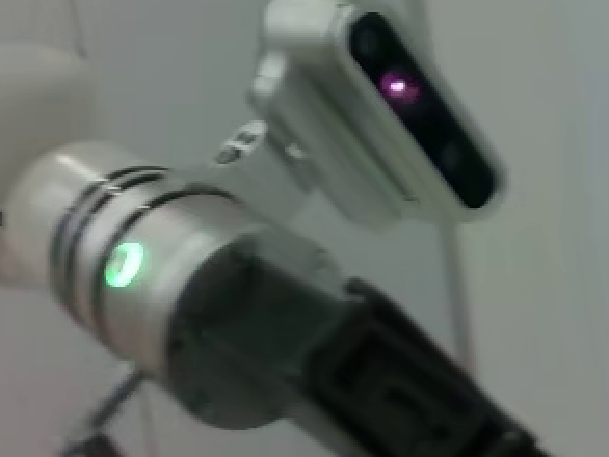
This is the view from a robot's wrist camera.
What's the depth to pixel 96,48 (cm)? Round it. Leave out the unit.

121

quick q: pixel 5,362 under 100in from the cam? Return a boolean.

True

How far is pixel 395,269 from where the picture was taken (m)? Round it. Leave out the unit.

1.23

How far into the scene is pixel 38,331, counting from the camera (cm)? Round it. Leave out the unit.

123

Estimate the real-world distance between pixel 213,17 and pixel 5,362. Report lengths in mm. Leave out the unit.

383

